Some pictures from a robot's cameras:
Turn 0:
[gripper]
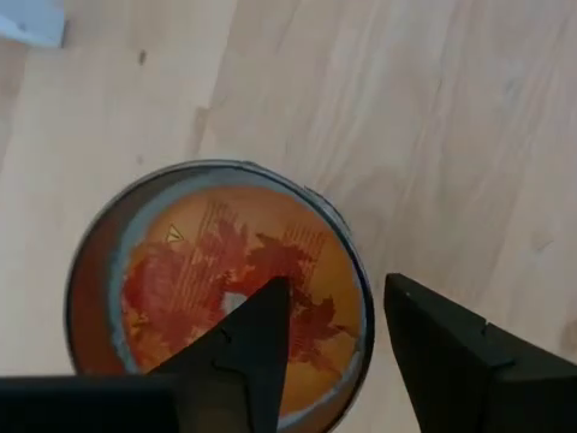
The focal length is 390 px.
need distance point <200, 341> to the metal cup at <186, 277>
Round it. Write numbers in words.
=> three centimetres
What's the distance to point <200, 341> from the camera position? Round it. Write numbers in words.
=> seven centimetres
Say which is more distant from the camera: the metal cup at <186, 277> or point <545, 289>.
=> point <545, 289>
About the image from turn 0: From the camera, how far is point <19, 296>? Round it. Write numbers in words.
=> nineteen centimetres
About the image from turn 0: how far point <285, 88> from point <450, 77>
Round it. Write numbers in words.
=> seven centimetres
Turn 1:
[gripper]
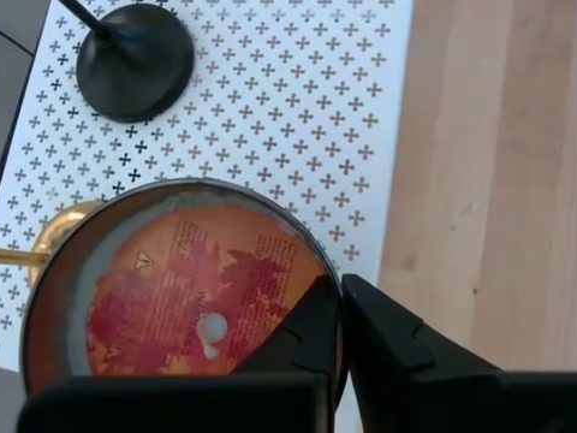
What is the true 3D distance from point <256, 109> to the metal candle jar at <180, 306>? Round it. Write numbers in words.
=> twelve centimetres
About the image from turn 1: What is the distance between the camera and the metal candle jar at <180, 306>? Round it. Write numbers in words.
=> eleven centimetres
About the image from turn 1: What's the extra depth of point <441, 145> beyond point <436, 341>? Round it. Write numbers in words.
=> twenty-four centimetres
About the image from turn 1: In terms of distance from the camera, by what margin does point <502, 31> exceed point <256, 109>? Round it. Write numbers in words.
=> twelve centimetres
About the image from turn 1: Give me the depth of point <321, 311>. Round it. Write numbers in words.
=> eight centimetres
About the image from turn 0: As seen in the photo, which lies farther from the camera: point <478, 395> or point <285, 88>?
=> point <285, 88>
